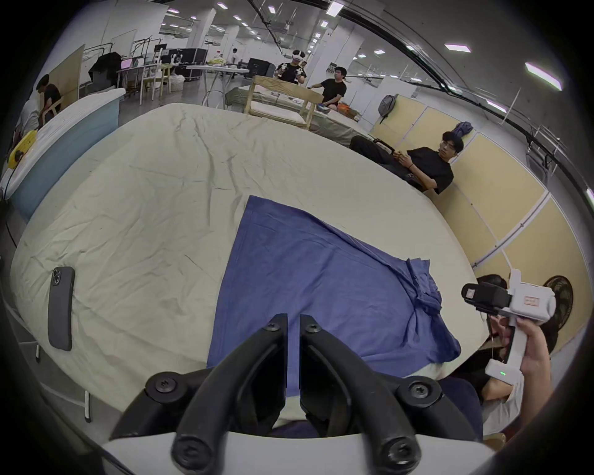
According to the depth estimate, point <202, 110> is 65.6 centimetres from the camera.
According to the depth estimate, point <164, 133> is 42.6 centimetres from the camera.
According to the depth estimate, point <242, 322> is 22.8 centimetres from the camera.
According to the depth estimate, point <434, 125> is 146.1 centimetres from the camera.
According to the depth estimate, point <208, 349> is 18.9 centimetres from the camera.
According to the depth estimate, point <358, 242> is 42.7 centimetres from the camera.
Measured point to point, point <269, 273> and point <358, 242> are 24.7 centimetres apart.
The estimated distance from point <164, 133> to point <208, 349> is 66.7 centimetres.
